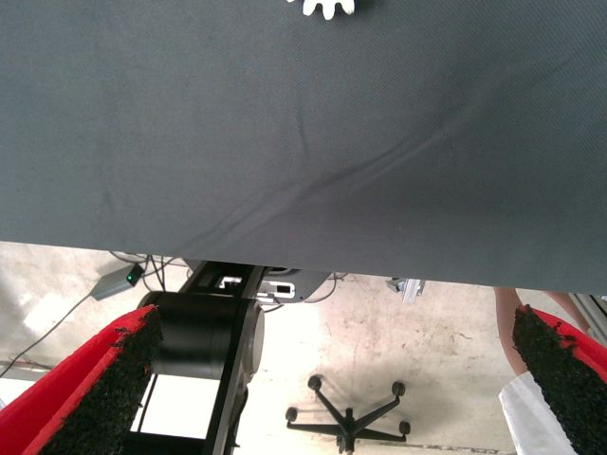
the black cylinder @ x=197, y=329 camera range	49 cm
